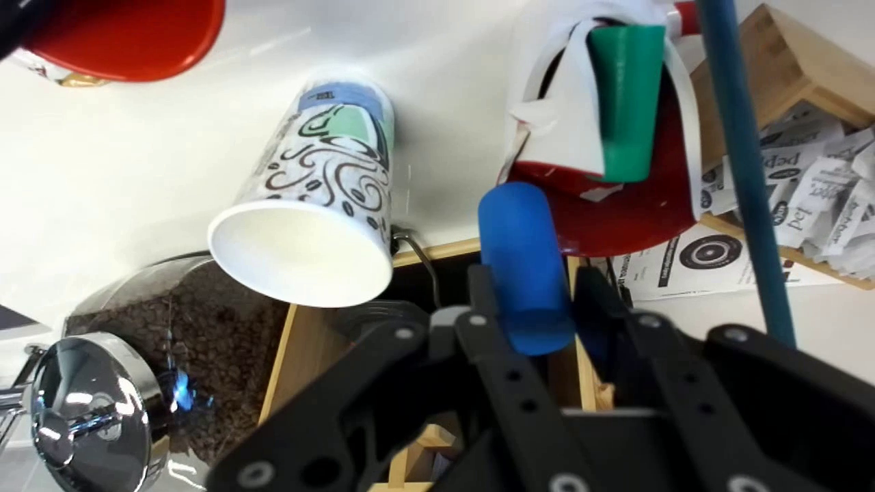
**Were the wrist camera rolled upside down about its lens axis, would the patterned paper cup show up to the right or left of the blue block at 523,253?**
right

**If the blue block at 523,253 tows the broken mug behind it, which way is the pair heading in the image, left or right?**
left

**To get the broken mug more centred, should the arm rotate the camera a bit right?**
yes

**Of two statements, 'the green block at 628,102 is left of the centre' and 'the green block at 628,102 is right of the centre', which is false, the second or the first?**
the first

**If the patterned paper cup were in the middle of the frame, which direction, right or left, would the camera turn to put the green block at 628,102 there instead?**
right

